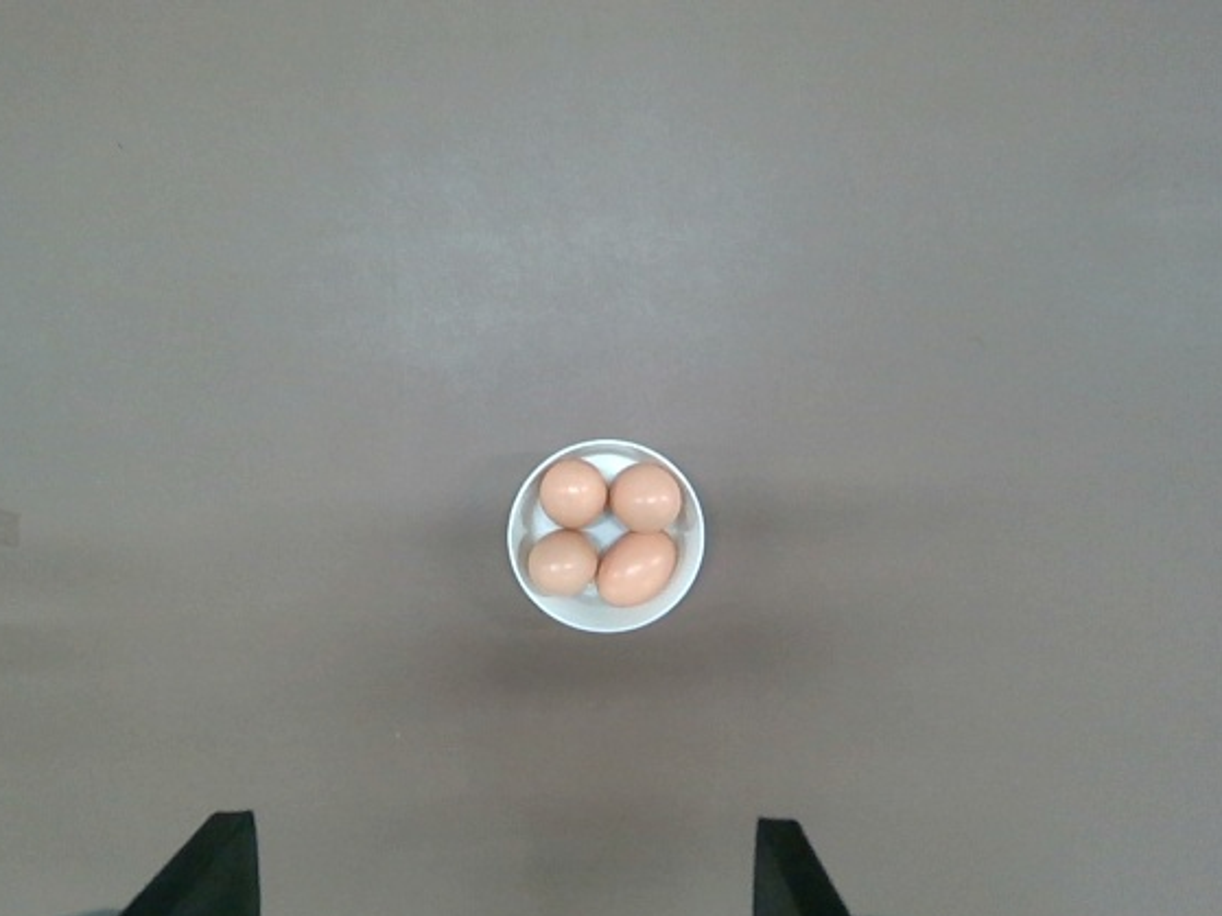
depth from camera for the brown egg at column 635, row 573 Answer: 508 mm.
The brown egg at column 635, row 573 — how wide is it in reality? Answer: 54 mm.
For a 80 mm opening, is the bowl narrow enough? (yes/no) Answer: No.
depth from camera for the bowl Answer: 534 mm.
